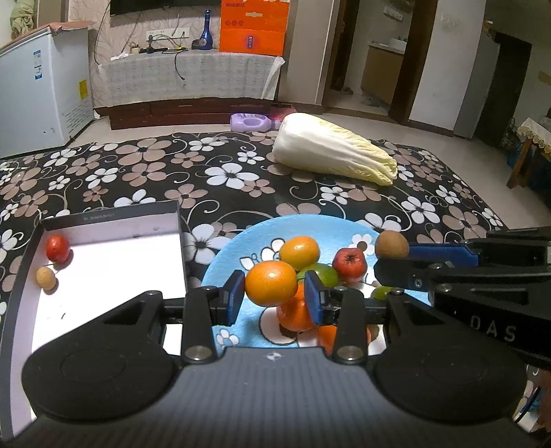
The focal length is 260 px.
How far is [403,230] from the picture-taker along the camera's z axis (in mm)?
323

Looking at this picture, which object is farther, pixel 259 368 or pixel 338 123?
pixel 338 123

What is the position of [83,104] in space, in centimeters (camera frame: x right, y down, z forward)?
(-148.0, -86.5, 142.9)

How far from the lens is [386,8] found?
232.3cm

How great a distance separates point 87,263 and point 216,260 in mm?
150

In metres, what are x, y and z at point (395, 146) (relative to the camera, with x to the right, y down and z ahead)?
(0.290, -0.168, 0.557)

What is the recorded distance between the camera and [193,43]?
59.25 inches

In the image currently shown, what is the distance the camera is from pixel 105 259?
0.224m

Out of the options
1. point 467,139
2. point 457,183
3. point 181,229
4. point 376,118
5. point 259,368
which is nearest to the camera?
point 259,368

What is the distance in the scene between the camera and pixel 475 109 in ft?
7.729

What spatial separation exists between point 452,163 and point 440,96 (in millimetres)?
936

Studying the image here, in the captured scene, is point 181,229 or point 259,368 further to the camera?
point 181,229

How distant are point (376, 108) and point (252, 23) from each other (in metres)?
2.002

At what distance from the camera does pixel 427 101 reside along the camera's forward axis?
2.208 metres

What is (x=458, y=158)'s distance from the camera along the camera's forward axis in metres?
2.033

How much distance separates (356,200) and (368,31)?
3.470m

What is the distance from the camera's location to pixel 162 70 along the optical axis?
1328 mm

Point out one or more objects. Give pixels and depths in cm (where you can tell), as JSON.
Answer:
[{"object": "small tan fruit", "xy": [46, 277]}, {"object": "orange box", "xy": [253, 27], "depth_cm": 126.9}, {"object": "napa cabbage", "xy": [330, 151], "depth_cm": 36.1}, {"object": "white box", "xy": [114, 261], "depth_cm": 22.5}, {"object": "purple bottle", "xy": [249, 122], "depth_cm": 155.9}, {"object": "floral tablecloth", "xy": [137, 179], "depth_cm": 34.1}]
